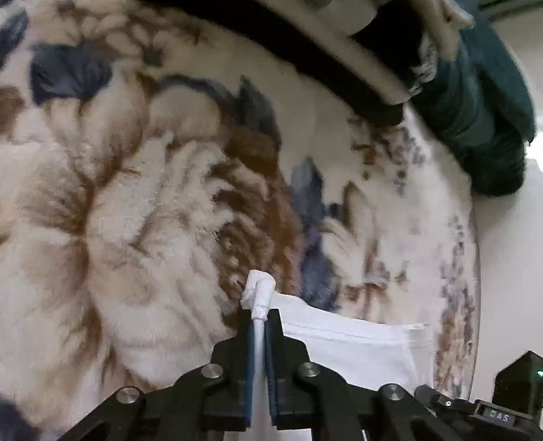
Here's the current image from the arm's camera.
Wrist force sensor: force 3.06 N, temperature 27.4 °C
<question>Can you tell if point (123, 218) is closer to the camera than point (302, 374)? Write 1 for yes and 0 for no.</question>
<answer>0</answer>
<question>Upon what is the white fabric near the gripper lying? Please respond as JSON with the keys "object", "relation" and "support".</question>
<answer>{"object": "white fabric", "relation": "on", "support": "floral blanket"}</answer>
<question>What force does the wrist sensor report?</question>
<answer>3.06 N</answer>
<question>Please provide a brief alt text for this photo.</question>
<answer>Robot gripper at white fabric on floral bedding</answer>
<question>How far is the point seen at (346, 352) from point (169, 175)?</question>
<answer>Roughly 14.8 cm.</answer>
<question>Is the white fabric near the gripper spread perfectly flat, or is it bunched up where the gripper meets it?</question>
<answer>The white fabric is bunched up where the gripper meets it.</answer>
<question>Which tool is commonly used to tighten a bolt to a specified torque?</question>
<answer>A torque wrench</answer>
<question>Compute the depth of the point seen at (346, 352) in camera coordinates.</question>
<answer>15.6 cm.</answer>
